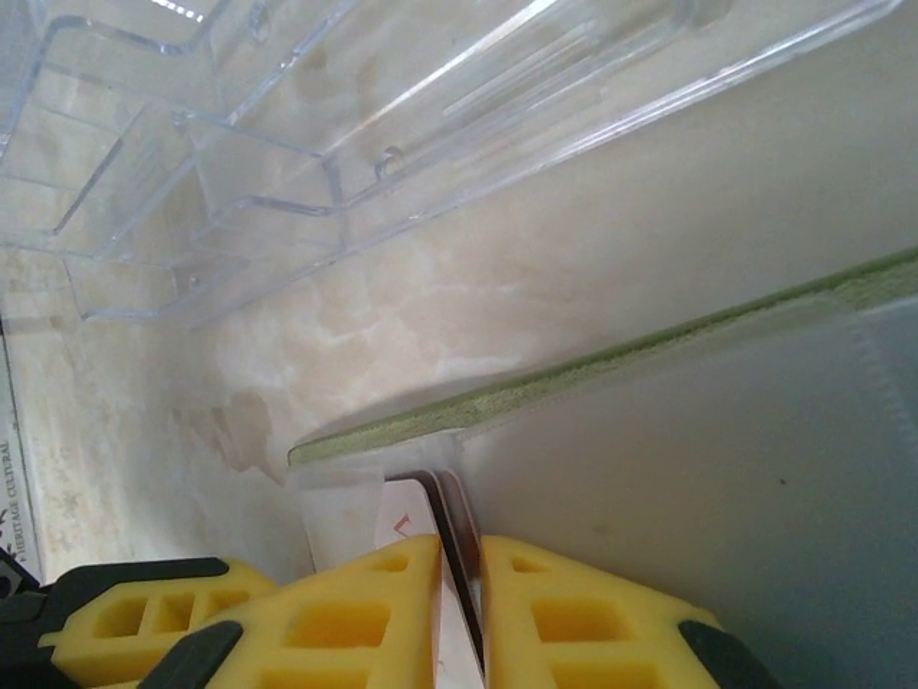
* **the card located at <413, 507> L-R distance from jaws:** Left: 9mm.
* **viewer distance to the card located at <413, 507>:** 106mm.
